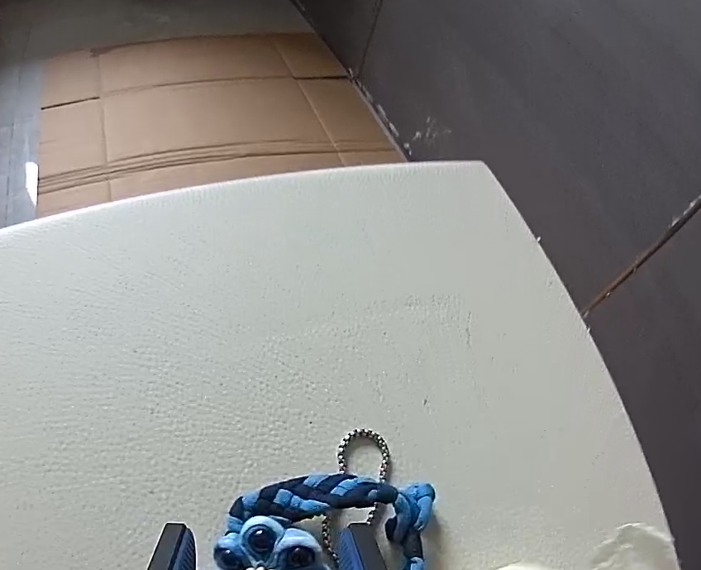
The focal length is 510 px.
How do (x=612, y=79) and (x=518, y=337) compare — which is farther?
(x=612, y=79)

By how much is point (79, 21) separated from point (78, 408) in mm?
1356

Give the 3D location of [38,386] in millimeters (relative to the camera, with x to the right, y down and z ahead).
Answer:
(-110, 32, 154)

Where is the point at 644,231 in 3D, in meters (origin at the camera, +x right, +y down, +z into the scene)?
(0.351, -0.083, 0.537)

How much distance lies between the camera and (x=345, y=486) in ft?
0.49

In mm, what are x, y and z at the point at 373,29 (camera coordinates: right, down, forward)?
(69, -556, 1003)

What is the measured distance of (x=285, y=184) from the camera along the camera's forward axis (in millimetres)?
238

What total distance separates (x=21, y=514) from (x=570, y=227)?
67.9 cm

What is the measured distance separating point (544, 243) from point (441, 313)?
544mm

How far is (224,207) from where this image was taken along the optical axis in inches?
8.71

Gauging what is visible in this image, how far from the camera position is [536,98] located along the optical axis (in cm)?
65.8

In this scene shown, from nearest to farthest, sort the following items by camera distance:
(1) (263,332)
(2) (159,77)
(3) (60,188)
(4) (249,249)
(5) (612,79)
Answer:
(1) (263,332) → (4) (249,249) → (5) (612,79) → (3) (60,188) → (2) (159,77)

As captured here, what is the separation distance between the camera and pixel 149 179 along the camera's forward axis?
2.647 ft

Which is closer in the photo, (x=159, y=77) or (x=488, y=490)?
(x=488, y=490)

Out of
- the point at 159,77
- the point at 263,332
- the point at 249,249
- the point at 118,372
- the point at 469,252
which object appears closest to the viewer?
the point at 118,372

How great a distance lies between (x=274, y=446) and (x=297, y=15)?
139.6cm

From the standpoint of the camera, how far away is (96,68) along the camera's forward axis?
0.98 metres

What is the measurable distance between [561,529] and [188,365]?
0.524 ft

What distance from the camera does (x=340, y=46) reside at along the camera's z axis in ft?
3.74

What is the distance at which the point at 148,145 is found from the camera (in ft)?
2.81

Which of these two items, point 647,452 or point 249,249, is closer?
point 249,249

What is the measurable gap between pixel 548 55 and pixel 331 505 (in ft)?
2.23

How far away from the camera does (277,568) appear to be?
12.7 cm
